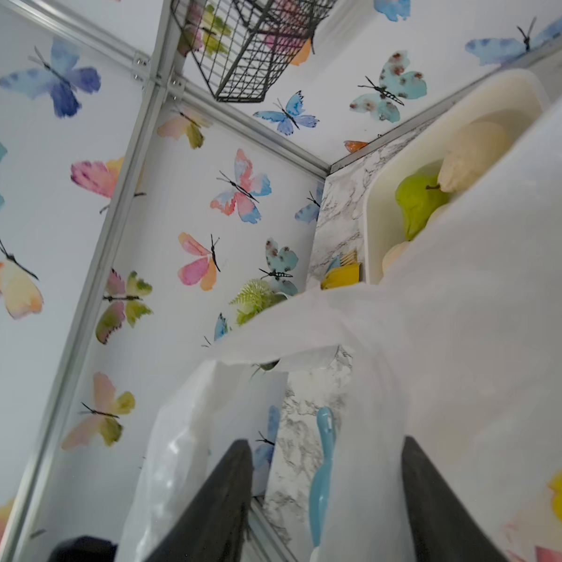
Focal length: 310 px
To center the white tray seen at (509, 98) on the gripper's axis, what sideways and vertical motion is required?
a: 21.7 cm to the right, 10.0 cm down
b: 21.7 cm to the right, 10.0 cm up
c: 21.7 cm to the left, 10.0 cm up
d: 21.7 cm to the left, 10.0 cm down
b
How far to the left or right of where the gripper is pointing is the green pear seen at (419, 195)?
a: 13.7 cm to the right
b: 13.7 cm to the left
a
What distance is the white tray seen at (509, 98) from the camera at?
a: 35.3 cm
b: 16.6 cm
a
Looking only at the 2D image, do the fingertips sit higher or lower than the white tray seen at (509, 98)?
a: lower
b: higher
a
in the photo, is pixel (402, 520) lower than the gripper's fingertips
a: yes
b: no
a
